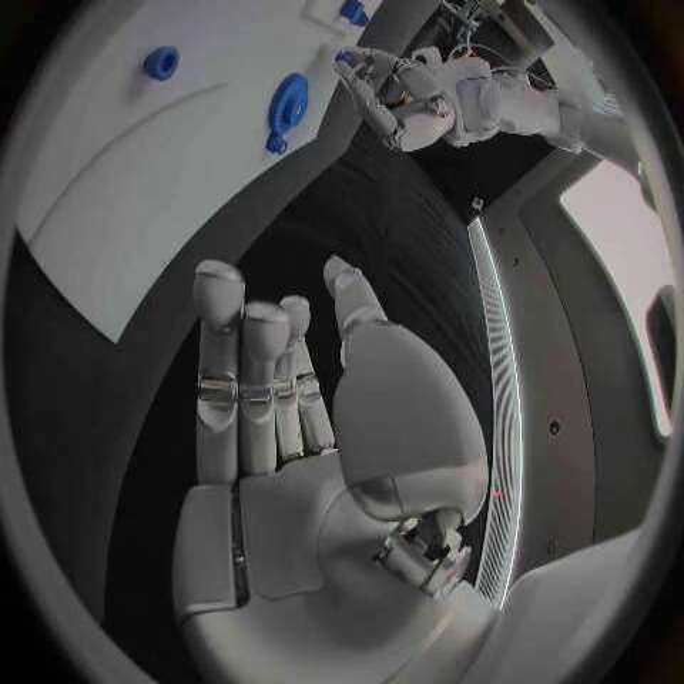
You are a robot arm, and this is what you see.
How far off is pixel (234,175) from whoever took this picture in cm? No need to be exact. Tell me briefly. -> 16 cm, roughly.
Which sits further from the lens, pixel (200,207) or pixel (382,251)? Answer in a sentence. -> That's pixel (382,251).
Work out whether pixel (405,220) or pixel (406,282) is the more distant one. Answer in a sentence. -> The farther one is pixel (405,220).
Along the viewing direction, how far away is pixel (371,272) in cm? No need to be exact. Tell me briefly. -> Roughly 96 cm.
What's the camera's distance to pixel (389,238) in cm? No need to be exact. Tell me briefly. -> Around 115 cm.
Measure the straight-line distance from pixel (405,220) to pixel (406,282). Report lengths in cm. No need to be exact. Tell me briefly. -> Best guess: 57 cm.
